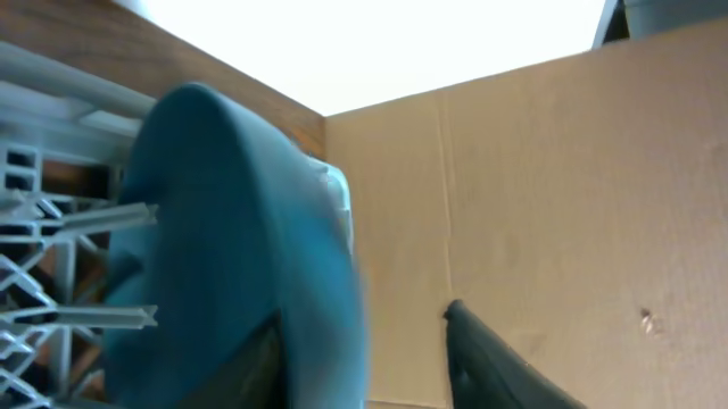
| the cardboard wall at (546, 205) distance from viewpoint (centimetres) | 41.9 |
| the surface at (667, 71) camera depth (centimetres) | 37.5 |
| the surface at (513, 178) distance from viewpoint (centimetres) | 43.9 |
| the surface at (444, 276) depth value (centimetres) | 47.0 |
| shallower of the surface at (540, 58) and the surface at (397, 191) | surface at (540, 58) |
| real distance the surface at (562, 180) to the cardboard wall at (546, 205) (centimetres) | 3.3 |
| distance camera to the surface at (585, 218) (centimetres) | 39.9 |
